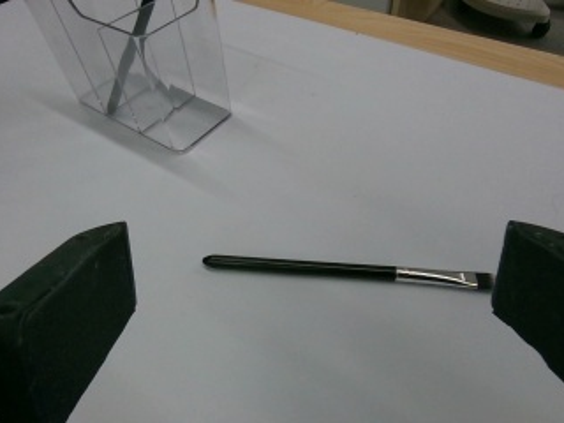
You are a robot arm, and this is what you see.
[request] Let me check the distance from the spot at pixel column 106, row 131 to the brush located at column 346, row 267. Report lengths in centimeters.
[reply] Going straight from the spot at pixel column 106, row 131 to the brush located at column 346, row 267 covers 21.0cm.
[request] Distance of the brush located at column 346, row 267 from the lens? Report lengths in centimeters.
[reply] From where the picture was taken, the brush located at column 346, row 267 is about 20.2cm away.
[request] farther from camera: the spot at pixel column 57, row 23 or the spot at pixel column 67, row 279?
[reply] Of the spot at pixel column 57, row 23 and the spot at pixel column 67, row 279, the one sitting further away is the spot at pixel column 57, row 23.
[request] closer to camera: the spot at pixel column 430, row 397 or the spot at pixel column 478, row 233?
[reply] Of the two, the spot at pixel column 430, row 397 and the spot at pixel column 478, row 233, the one nearest the camera is the spot at pixel column 430, row 397.
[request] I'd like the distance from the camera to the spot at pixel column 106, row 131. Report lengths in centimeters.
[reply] The camera sees the spot at pixel column 106, row 131 at a depth of 29.0cm.
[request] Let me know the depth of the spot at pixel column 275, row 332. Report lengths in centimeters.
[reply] In this image, the depth of the spot at pixel column 275, row 332 is roughly 18.5cm.
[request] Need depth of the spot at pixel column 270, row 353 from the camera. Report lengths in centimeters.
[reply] In camera coordinates, the spot at pixel column 270, row 353 has a depth of 17.9cm.
